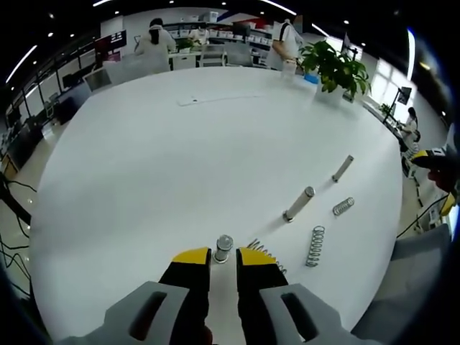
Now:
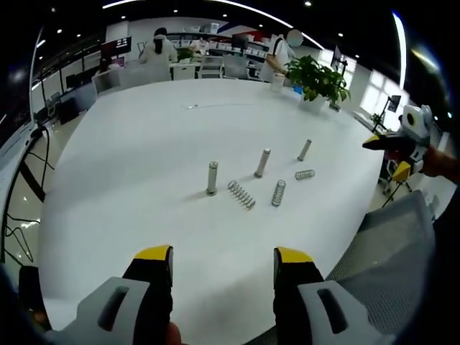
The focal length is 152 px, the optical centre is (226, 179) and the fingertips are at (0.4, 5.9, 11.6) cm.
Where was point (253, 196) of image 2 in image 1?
[281, 257]
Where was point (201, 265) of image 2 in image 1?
out of view
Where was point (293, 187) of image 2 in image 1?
[332, 229]
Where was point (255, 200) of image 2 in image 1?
[284, 263]
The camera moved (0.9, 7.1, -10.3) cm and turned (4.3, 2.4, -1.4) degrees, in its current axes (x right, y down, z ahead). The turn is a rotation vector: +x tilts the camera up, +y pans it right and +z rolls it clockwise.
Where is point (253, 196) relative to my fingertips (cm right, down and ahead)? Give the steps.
In image 1: (281, 257)
Lens distortion: too large to triangulate
Depth by eye ≈ 24.5 cm
Right of the camera ≈ 4.5 cm
Down from the camera ≈ 2.8 cm
From the fingertips = (right, down, depth) - fingertips = (4.5, 2.8, 24.5) - (0.4, 5.9, 11.6) = (4.1, -3.1, 12.9) cm
Between the fingers? no
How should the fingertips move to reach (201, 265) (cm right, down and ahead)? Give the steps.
In image 1: out of view, so can't triangulate
Depth by eye ≈ 16.0 cm
Right of the camera ≈ -2.9 cm
Down from the camera ≈ 10.4 cm
From the fingertips = (right, down, depth) - fingertips = (-2.9, 10.4, 16.0) - (0.4, 5.9, 11.6) = (-3.3, 4.5, 4.4) cm
Between the fingers? no
